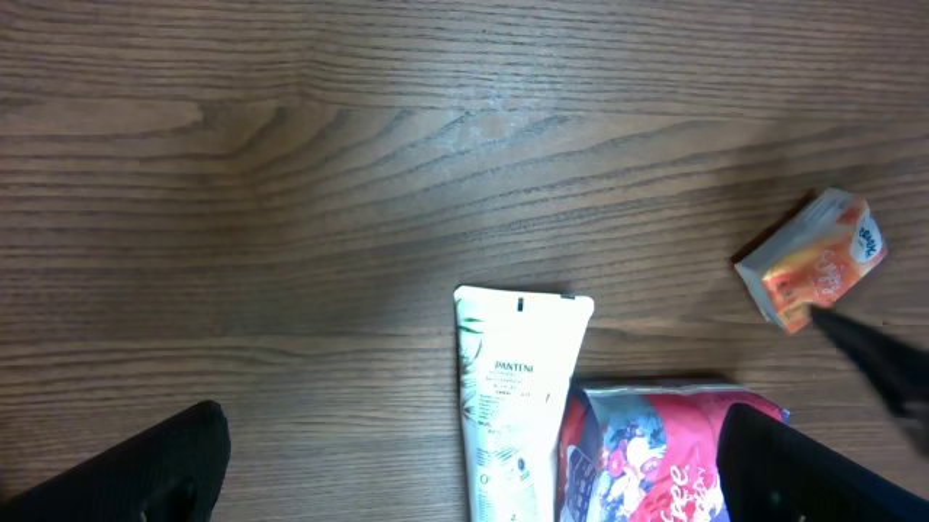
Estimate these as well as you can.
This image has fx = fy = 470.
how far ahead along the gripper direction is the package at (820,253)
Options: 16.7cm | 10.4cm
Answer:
16.7cm
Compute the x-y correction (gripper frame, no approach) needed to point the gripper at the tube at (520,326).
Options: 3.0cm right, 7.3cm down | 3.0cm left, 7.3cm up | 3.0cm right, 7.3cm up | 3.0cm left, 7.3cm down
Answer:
3.0cm right, 7.3cm down
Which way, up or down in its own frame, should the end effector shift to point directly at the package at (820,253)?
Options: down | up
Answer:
down
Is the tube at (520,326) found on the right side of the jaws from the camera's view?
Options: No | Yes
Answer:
Yes
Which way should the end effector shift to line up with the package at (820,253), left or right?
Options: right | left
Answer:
right
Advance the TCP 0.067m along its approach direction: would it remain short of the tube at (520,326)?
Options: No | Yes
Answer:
Yes
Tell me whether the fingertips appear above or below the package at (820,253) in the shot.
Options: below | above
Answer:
below
